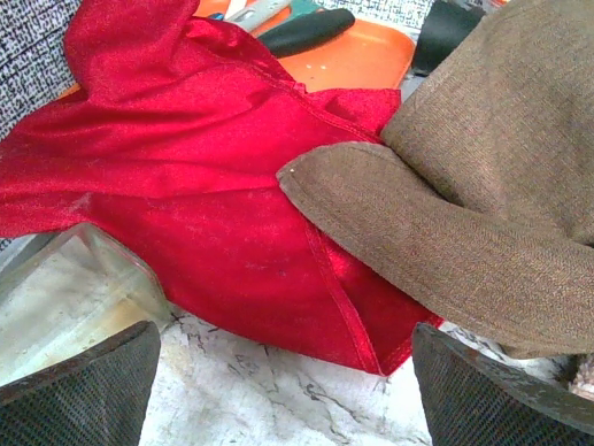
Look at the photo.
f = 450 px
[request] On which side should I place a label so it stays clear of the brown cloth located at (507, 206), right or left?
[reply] Left.
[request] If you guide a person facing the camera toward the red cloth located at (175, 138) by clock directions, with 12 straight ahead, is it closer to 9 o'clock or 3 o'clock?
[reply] 3 o'clock.
